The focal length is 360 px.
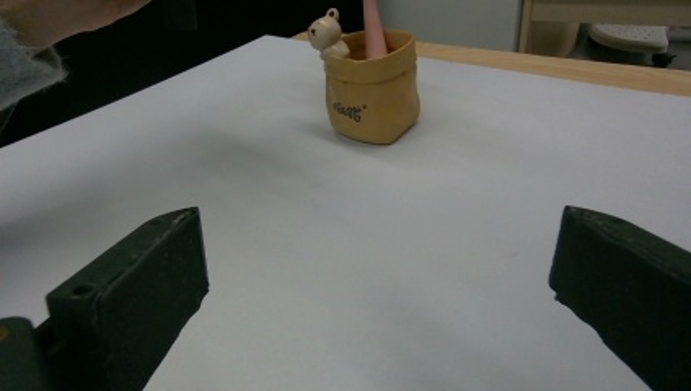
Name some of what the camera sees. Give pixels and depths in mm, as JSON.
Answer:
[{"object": "brush handle", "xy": [374, 20], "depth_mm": 301}, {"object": "cup", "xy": [374, 93], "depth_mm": 279}]

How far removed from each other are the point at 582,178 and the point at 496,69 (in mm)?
195

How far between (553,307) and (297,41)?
1.889 feet

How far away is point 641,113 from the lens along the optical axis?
10.89 inches

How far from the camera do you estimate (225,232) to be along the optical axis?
26.1 centimetres

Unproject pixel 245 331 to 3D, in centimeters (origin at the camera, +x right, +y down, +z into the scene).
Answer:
(-5.5, 7.5, 19.4)

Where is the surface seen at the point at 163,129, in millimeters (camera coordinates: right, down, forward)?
(-221, -80, 430)

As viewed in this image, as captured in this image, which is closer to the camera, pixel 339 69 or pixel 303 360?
pixel 303 360

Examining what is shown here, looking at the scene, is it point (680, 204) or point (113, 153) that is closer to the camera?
point (680, 204)

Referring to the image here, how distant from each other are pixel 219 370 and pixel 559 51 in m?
1.912

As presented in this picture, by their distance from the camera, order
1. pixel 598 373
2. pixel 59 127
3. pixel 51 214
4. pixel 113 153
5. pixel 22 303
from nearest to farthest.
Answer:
1. pixel 598 373
2. pixel 22 303
3. pixel 51 214
4. pixel 113 153
5. pixel 59 127

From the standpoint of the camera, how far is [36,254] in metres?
0.284

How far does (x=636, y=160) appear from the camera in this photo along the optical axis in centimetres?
23.8

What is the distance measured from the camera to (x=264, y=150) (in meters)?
0.343

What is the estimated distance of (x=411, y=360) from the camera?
0.165m

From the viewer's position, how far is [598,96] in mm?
306

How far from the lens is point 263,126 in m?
0.384

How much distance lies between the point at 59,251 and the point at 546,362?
0.342 m
